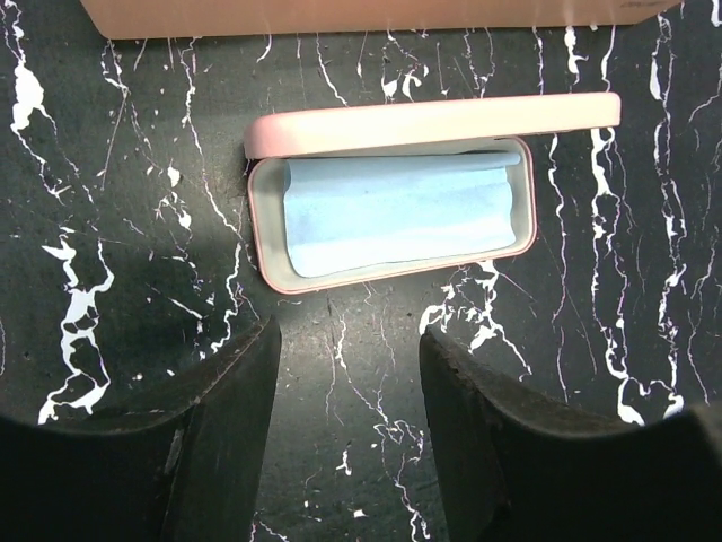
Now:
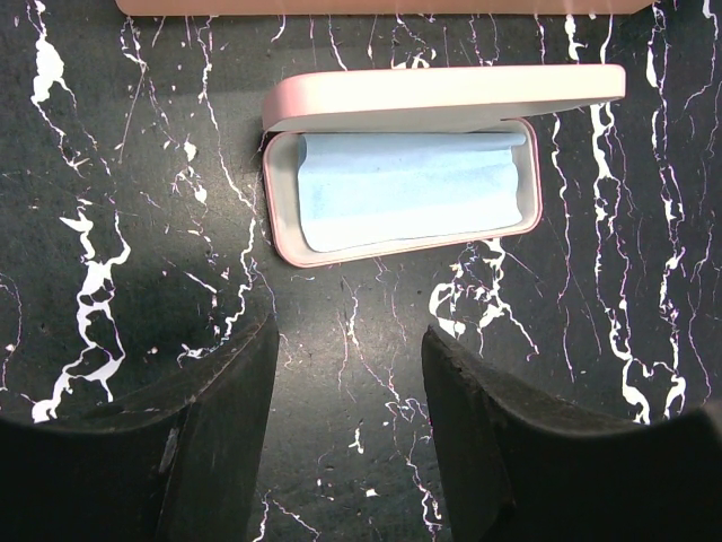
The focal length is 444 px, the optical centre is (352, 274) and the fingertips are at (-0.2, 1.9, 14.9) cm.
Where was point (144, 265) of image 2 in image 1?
[128, 292]
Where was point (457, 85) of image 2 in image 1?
[445, 120]
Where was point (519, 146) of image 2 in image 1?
[514, 165]
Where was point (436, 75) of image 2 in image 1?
[422, 111]
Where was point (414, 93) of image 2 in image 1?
[400, 130]
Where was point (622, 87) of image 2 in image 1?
[616, 116]
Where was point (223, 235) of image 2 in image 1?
[208, 261]
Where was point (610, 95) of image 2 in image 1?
[604, 124]
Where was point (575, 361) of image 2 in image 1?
[569, 381]
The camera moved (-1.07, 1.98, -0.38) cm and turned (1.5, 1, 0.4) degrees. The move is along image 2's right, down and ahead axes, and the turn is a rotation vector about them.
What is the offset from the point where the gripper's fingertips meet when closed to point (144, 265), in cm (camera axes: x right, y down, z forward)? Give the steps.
Match in image 1: (128, 292)
Lens distortion: small
Corrected for the turn = (128, 292) rotated by (-1.5, -1, -0.4) degrees = (118, 305)
Disparity in y = 305 - 265 = 40 px
Pixels from centre = 305 - 274 = 31 px
Depth = (focal length * move down - pixels from centre * move ahead) / disparity = (444 * 1.98 - 31 * (-0.38)) / 40 = (879.12 - (-11.78)) / 40 = 890.9 / 40 = 22.3 cm
Right of the camera = (x - centre x) * depth / focal length = (144 - 352) * 22.3 / 444 = -10.4 cm
Down from the camera = (y - centre y) * depth / focal length = (265 - 274) * 22.3 / 444 = -0.5 cm
Offset = (right, down, depth) - fingertips = (-10.4, -0.5, 22.3) - (-0.2, 1.9, 14.9) = (-10.2, -2.4, 7.4) cm
Is that point where the fingertips would close? no
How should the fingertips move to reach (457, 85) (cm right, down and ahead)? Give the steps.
Match in image 1: (445, 120)
Lens distortion: small
Corrected for the turn = (445, 120) rotated by (-1.5, -1, -0.4) degrees = (435, 133)
Disparity in y = 133 - 85 = 48 px
Pixels from centre = 133 - 274 = -141 px
Depth = (focal length * move down - pixels from centre * move ahead) / disparity = (444 * 1.98 - (-141) * (-0.38)) / 48 = (879.12 - 53.58) / 48 = 825.54 / 48 = 17.2 cm
Right of the camera = (x - centre x) * depth / focal length = (457 - 352) * 17.2 / 444 = 4.1 cm
Down from the camera = (y - centre y) * depth / focal length = (85 - 274) * 17.2 / 444 = -7.3 cm
Offset = (right, down, depth) - fingertips = (4.1, -7.3, 17.2) - (-0.2, 1.9, 14.9) = (4.3, -9.2, 2.3) cm
Is that point where the fingertips would close? no
